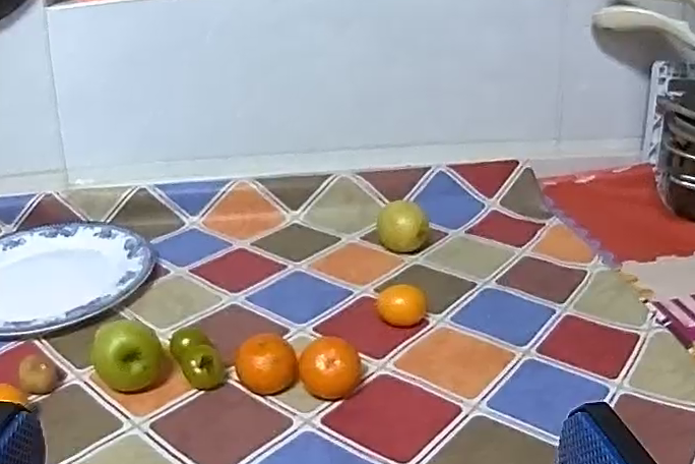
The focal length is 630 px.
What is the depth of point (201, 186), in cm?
67.7
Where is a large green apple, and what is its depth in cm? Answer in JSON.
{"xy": [126, 352], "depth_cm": 39.8}
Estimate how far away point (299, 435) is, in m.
0.37
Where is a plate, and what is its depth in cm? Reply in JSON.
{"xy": [47, 279], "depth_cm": 56.1}
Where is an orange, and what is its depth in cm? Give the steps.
Pixel: (329, 365)
Edge pixels: (330, 337), (330, 400)
Size in the image = 400 - 337 = 63 px
Actual size ≈ 4.1 cm
Distance = focal length × actual size / size in the image = 630 × 4.1 / 63 = 41.0 cm
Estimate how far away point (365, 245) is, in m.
0.61
